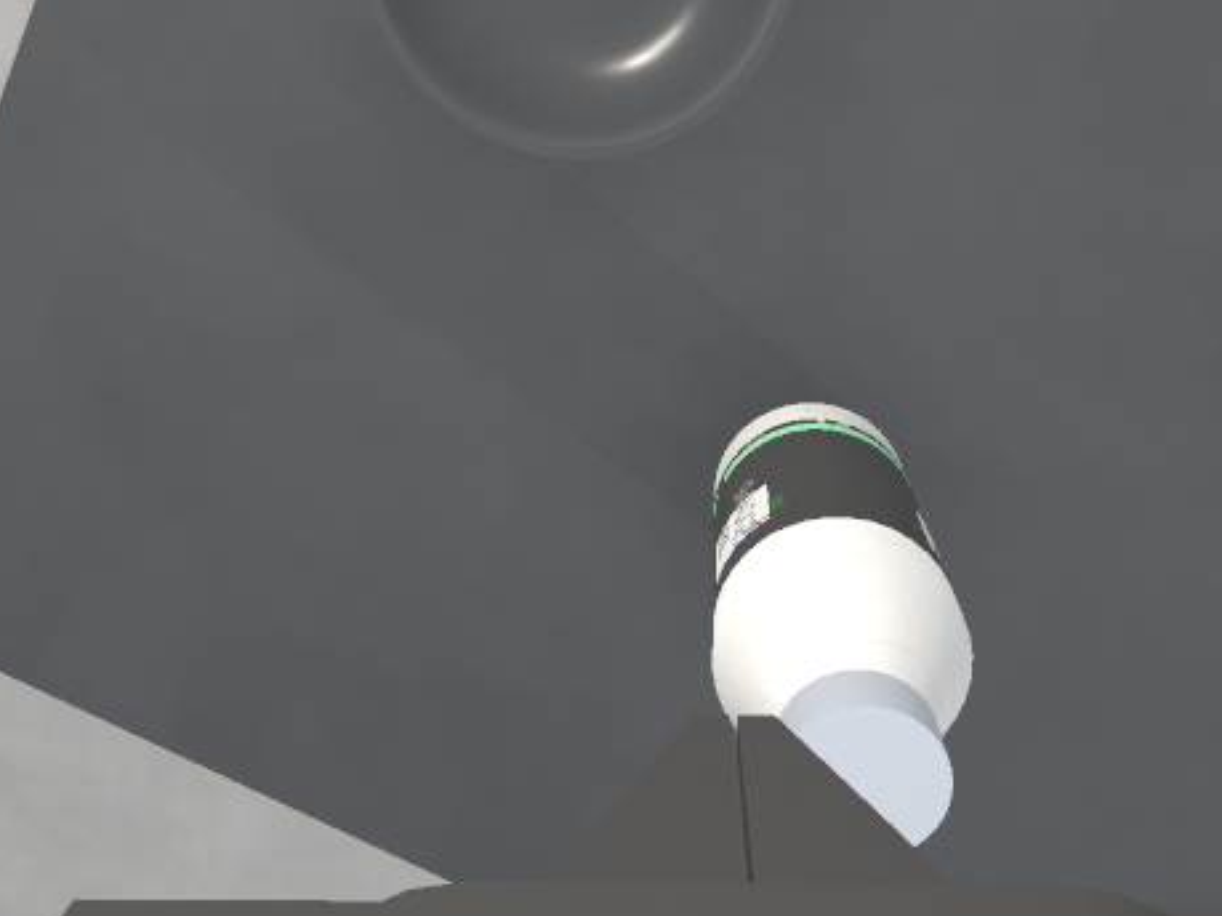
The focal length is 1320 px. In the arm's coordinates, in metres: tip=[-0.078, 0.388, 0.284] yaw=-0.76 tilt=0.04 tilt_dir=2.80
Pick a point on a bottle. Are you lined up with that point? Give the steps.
Bottle: at (839, 608)
Where the gripper would land: (725, 340)
Gap right in the image ~ 0.021 m
Gap up in the image ~ -0.025 m
Image right, in the arm's axes = (cos(yaw), sin(yaw)) = (cos(-0.76), sin(-0.76)) = (0.725, -0.689)
Image up, in the arm's axes = (-sin(yaw), cos(yaw)) = (0.689, 0.725)
Move = gap right * image right + gap up * image up = 0.021 * (0.725, -0.689) + (-0.025) * (0.689, 0.725) = (-0.002, -0.033) m
Goal = tip + move = (-0.078, 0.388) + (-0.002, -0.033) = (-0.080, 0.355) m
Distance to move = sqrt((-0.002)**2 + (-0.033)**2) = 0.033 m
Lined up (within 0.02 m)? 0.033 >= 0.02, so no
